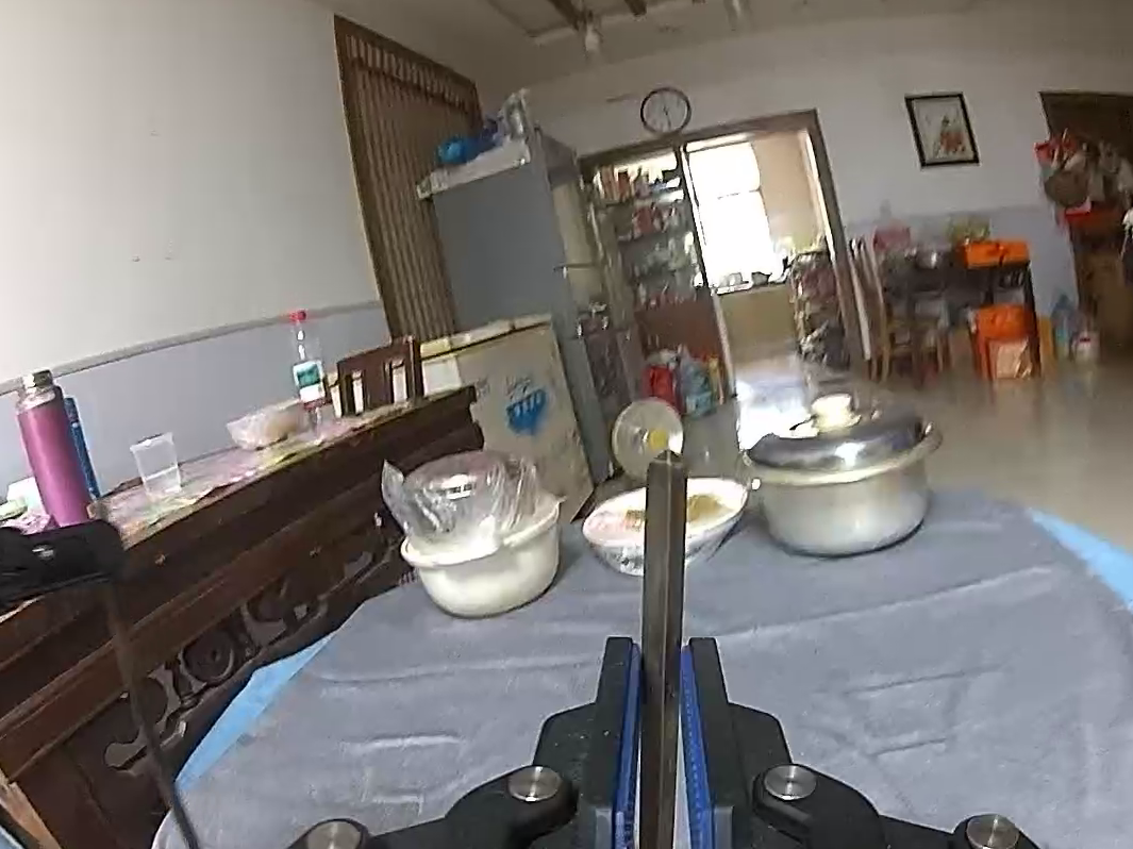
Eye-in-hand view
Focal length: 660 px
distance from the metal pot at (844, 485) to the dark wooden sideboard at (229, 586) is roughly 25.0 inches
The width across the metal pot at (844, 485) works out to 7.5 inches.
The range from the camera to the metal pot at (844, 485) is 23.6 inches.
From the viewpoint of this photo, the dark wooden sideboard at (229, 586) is 22.8 inches away.
